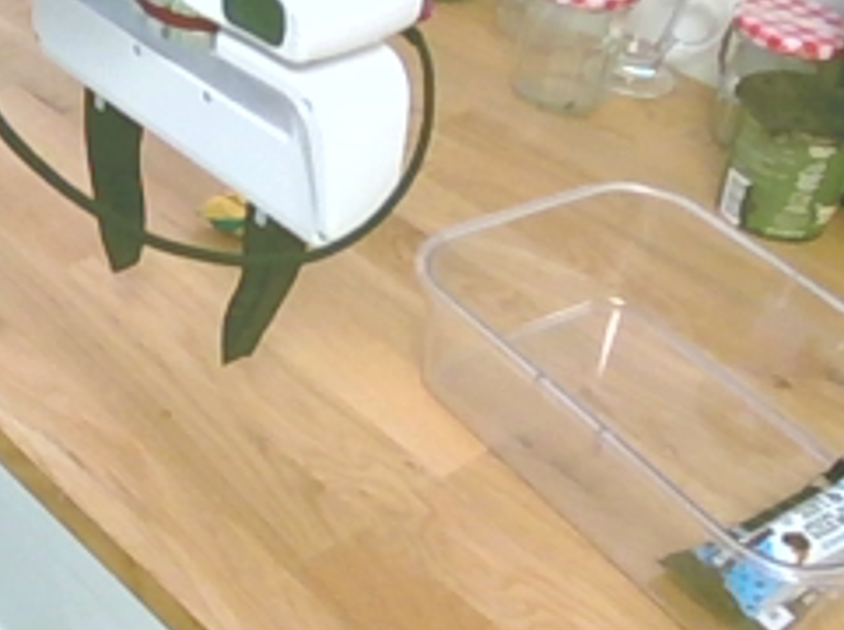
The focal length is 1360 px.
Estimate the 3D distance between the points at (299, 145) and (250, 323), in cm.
11.1
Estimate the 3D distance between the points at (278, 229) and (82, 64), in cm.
12.6
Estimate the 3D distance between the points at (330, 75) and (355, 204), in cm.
5.4
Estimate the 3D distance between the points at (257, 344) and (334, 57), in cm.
17.2
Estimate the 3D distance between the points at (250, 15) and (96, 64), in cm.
12.9
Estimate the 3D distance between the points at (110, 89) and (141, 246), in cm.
9.7
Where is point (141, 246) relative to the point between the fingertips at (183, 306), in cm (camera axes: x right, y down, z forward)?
-2.2, -3.0, 1.9
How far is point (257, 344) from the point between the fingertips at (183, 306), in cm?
4.8
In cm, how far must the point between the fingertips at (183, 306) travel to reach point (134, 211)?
5.1
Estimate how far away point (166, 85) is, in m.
0.572
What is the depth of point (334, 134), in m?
0.504
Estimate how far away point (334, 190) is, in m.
0.518
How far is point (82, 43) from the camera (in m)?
0.605
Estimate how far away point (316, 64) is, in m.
0.500
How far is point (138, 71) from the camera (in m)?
0.583
